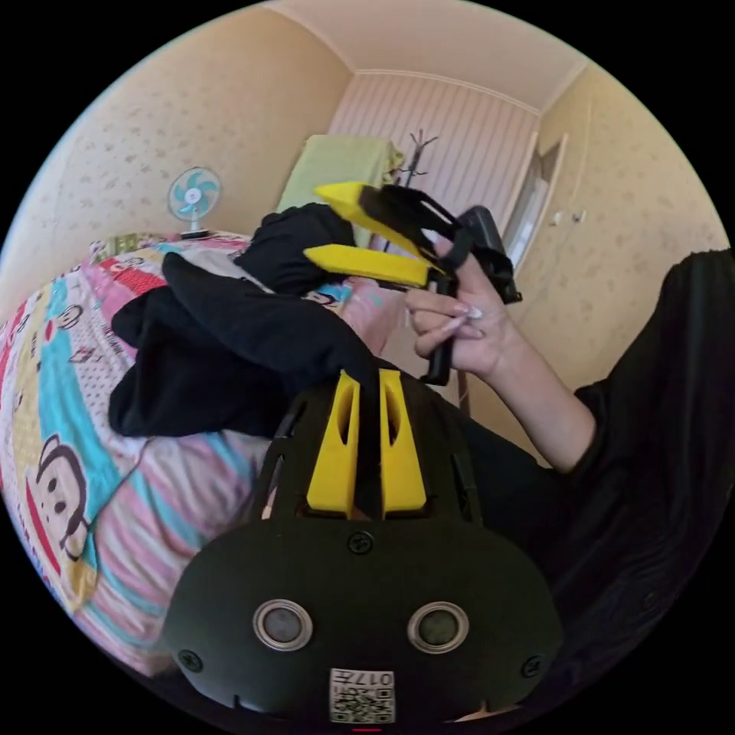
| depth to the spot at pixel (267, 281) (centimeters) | 55 |
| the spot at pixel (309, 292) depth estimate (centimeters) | 58 |
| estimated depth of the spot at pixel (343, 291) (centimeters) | 61 |
